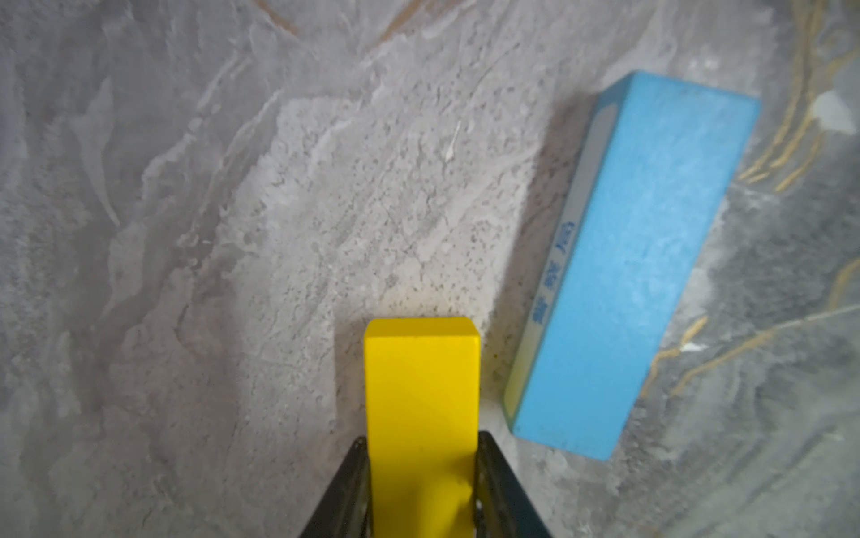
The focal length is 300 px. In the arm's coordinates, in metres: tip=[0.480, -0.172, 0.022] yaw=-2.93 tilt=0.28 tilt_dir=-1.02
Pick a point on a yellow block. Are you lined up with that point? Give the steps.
Yellow block: pixel (404, 447)
Where the gripper would land: (423, 445)
Gap right in the picture ≈ -0.004 m
Gap up in the picture ≈ 0.011 m
Picture right, in the arm's axes = (cos(yaw), sin(yaw)) = (cos(-2.93), sin(-2.93)) = (-0.978, -0.210)
Picture up, in the arm's axes = (-sin(yaw), cos(yaw)) = (0.210, -0.978)
Move = gap right · picture right + gap up · picture up = -0.004 · (-0.978, -0.210) + 0.011 · (0.210, -0.978) = (0.006, -0.010) m
New position = tip + move = (0.480, -0.172) + (0.006, -0.010) = (0.486, -0.182) m
Length of the move = √(0.006² + (-0.010)²) = 0.012 m
Lined up (within 0.02 m)? 0.012 < 0.02, so yes
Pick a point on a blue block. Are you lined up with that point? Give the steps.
Blue block: pixel (670, 129)
Where the gripper would land: (423, 445)
Gap right in the picture ≈ 0.055 m
Gap up in the picture ≈ 0.084 m
Picture right, in the arm's axes = (cos(yaw), sin(yaw)) = (cos(-2.93), sin(-2.93)) = (-0.978, -0.210)
Picture up, in the arm's axes = (-sin(yaw), cos(yaw)) = (0.210, -0.978)
Move = gap right · picture right + gap up · picture up = 0.055 · (-0.978, -0.210) + 0.084 · (0.210, -0.978) = (-0.036, -0.094) m
New position = tip + move = (0.480, -0.172) + (-0.036, -0.094) = (0.444, -0.266) m
Length of the move = √((-0.036)² + (-0.094)²) = 0.101 m
Lined up (within 0.02 m)? 0.101 ≥ 0.02, so no
